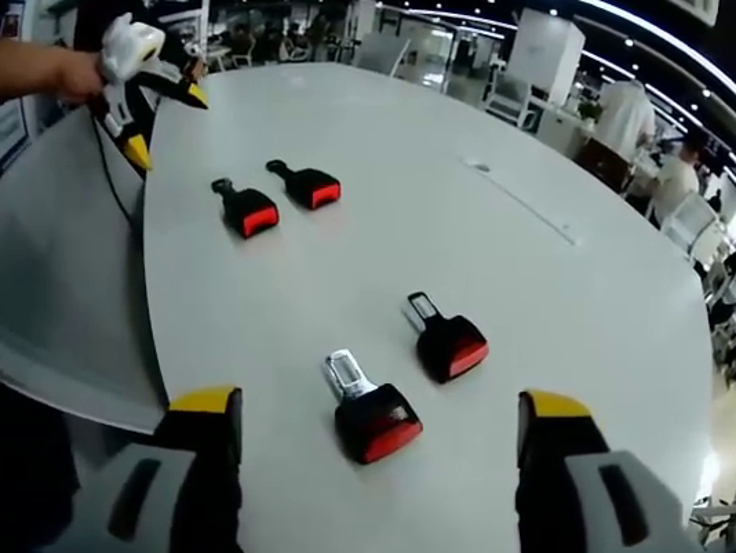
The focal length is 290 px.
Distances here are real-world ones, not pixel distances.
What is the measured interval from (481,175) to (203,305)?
1.662ft

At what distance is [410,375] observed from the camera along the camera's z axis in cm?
22.8

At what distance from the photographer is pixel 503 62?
3391mm

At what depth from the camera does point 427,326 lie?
0.242 metres

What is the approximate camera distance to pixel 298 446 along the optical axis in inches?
6.97

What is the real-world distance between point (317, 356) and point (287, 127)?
0.522 metres

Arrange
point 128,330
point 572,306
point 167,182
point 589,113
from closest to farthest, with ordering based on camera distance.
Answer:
point 128,330 → point 572,306 → point 167,182 → point 589,113

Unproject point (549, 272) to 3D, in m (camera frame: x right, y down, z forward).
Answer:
(0.245, -0.004, 0.342)

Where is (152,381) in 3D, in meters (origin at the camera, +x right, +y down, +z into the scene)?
(-0.187, 0.093, 0.192)

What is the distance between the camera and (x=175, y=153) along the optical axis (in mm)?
444

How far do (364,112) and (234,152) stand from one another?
39.2cm

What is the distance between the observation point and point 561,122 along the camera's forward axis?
213.0 cm

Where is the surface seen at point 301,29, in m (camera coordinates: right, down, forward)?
(-1.096, -4.038, 3.429)

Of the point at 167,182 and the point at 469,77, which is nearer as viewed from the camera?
the point at 167,182

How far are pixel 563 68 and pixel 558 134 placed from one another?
2187 mm

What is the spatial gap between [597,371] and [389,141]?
1.777 ft

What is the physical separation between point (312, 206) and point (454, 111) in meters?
0.805

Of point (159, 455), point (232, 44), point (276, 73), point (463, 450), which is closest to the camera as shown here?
point (159, 455)

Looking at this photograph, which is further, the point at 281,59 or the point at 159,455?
the point at 281,59

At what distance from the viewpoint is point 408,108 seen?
0.787m

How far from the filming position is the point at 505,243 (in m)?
0.369

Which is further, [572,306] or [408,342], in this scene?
[572,306]

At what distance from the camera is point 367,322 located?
25.8cm
